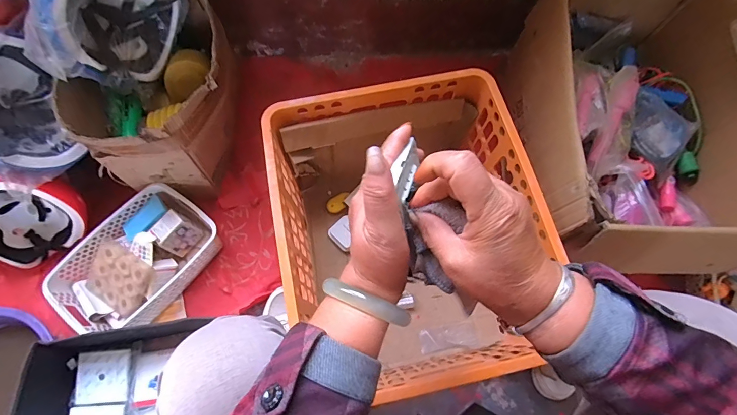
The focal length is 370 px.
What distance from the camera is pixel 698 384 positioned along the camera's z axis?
238 millimetres

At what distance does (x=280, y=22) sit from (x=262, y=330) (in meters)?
0.790

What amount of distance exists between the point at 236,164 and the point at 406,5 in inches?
21.48

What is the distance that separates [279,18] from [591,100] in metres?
0.697

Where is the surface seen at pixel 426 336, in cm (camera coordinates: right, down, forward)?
(11.3, 25.4, 73.8)

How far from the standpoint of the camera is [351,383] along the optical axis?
0.260 m

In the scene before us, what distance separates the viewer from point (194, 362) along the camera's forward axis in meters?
0.307

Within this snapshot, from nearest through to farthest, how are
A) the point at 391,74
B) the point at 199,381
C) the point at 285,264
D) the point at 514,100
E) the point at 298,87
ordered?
the point at 199,381, the point at 285,264, the point at 514,100, the point at 298,87, the point at 391,74

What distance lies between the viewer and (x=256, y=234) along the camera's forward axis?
2.751 feet

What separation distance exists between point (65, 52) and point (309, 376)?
666mm

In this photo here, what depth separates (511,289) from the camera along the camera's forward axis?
0.786 feet

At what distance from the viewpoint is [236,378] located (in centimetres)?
30.1

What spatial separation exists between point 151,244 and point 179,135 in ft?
0.748

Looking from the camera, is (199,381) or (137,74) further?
(137,74)

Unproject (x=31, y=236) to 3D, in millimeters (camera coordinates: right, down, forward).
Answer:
(-733, 63, 807)

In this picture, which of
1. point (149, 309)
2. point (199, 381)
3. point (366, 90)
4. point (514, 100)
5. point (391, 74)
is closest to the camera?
point (199, 381)

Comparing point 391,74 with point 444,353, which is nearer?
point 444,353

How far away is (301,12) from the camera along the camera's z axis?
0.871 m

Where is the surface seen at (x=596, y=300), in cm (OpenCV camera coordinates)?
(15.2, 6.2, 25.0)

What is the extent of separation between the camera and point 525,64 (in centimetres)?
78.4

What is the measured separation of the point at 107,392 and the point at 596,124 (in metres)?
0.983

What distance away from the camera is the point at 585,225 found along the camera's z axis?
552 mm
